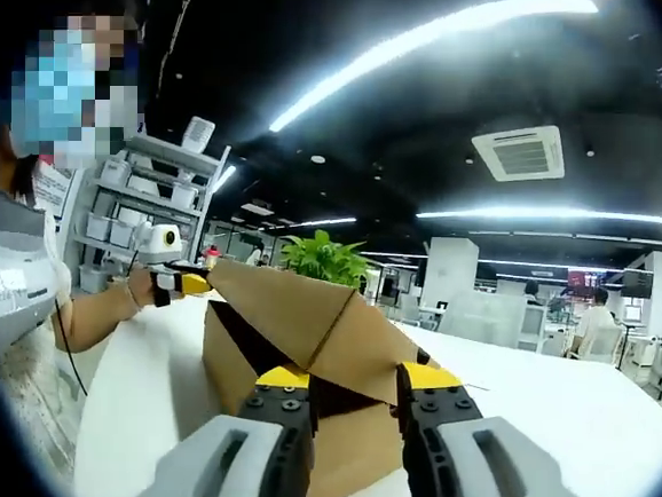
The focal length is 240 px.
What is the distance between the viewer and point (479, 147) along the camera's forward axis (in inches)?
77.25

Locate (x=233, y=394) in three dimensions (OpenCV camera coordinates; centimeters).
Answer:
(-9.4, 13.4, 18.2)

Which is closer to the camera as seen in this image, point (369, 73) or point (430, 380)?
point (430, 380)

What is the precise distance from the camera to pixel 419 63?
1509 mm

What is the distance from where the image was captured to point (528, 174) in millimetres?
1965

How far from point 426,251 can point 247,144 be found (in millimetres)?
4328

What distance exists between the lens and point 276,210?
5.802 m

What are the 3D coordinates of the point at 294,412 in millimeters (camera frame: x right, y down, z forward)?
(-13, 52, 63)

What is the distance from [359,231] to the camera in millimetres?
5749

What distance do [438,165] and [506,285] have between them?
12.930 ft

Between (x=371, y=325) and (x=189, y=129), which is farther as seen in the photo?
(x=189, y=129)

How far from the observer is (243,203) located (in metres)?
5.569

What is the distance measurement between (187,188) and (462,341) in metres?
2.742

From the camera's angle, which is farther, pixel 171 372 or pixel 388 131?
pixel 388 131

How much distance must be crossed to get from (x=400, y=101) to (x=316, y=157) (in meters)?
1.750

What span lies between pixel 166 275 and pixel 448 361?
0.656m

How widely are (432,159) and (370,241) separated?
116.71 inches

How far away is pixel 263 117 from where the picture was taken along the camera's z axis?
9.171 feet

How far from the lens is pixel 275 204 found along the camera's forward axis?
18.766ft

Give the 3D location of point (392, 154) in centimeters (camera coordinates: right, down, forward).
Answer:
(80.0, -126.9, 298.0)

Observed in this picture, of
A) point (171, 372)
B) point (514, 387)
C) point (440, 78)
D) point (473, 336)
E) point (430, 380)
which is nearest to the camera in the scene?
point (430, 380)

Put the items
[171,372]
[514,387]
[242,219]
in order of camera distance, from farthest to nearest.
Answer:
[242,219] > [514,387] > [171,372]

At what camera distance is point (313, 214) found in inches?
227.50
